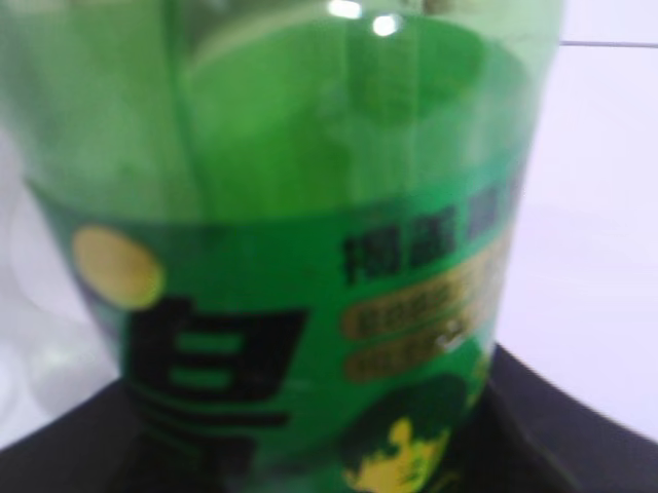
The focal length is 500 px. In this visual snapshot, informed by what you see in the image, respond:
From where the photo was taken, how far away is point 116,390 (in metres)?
0.079

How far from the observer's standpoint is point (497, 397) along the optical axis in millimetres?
77

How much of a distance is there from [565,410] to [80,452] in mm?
66

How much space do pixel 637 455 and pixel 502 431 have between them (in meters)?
0.017

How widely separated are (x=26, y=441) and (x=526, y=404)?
0.226ft

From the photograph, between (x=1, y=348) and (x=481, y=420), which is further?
(x=1, y=348)

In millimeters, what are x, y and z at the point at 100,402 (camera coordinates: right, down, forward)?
(-34, 26, 76)

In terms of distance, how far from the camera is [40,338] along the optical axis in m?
0.216

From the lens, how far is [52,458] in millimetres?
61

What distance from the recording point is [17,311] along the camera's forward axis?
0.211m

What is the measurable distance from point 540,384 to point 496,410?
0.012 meters

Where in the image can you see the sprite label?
(289,298)

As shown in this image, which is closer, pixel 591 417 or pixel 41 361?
pixel 591 417

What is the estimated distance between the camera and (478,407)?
0.269 ft

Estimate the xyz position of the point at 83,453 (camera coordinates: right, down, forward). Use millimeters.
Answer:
(-30, 28, 62)

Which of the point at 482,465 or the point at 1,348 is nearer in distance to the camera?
the point at 482,465

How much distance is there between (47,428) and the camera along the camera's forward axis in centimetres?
6.9

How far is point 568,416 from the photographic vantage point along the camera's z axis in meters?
0.072
